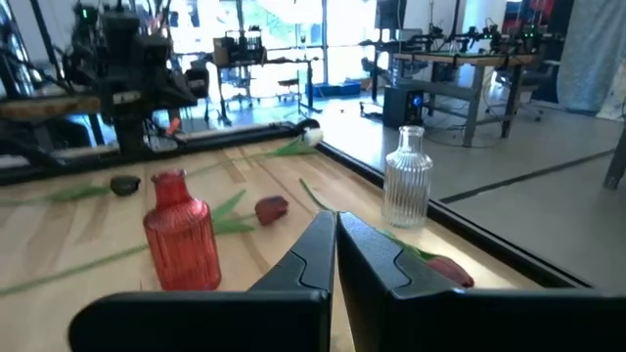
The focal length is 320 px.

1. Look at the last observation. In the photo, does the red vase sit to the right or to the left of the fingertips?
Left.
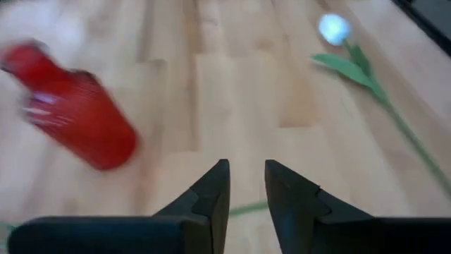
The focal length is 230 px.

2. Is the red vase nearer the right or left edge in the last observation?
Left.
